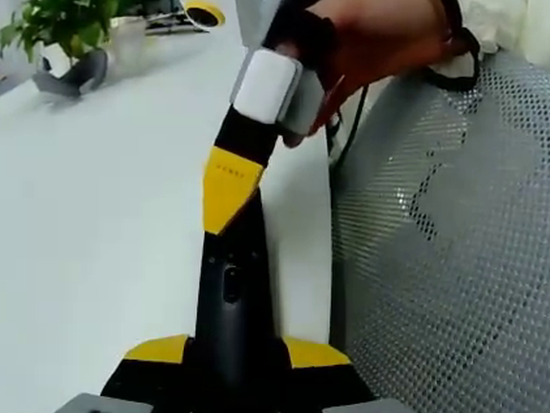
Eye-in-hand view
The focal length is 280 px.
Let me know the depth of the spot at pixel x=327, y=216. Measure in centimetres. About 19.5 centimetres.
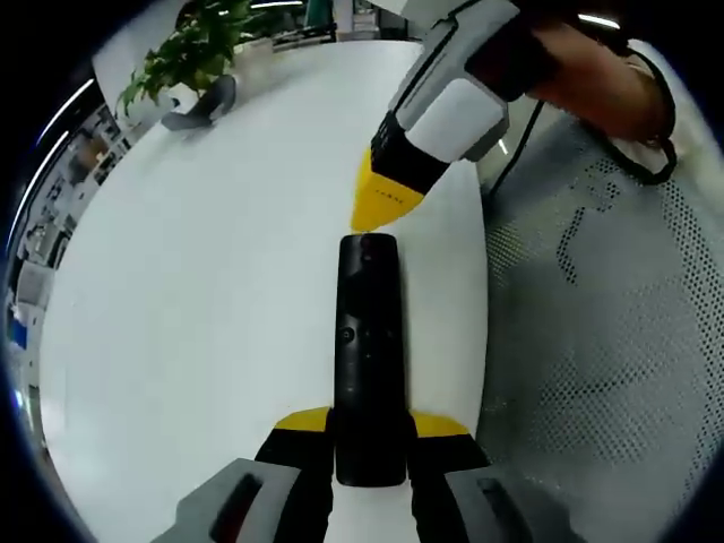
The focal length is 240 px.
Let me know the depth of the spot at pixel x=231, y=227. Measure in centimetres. About 17.9 centimetres.
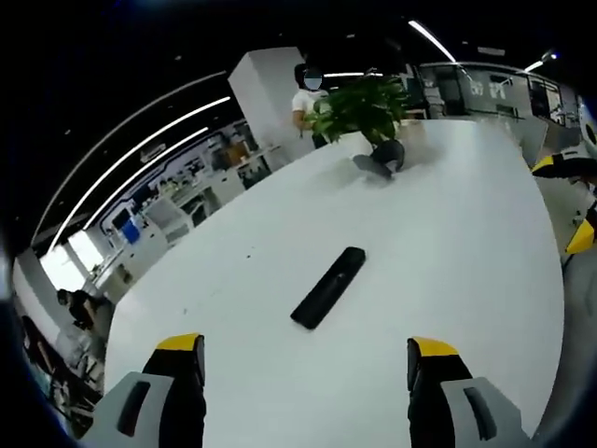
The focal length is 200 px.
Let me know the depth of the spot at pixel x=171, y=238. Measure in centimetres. About 167.7 centimetres.
